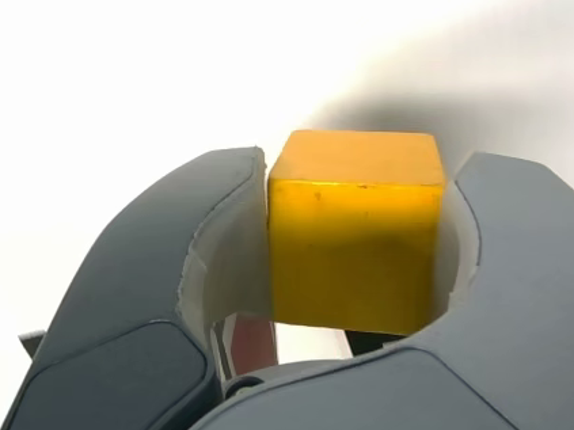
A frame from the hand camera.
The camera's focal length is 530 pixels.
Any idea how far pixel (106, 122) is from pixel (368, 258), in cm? 18.4
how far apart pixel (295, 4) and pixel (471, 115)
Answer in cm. 9.2
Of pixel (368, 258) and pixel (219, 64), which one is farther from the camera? pixel (219, 64)
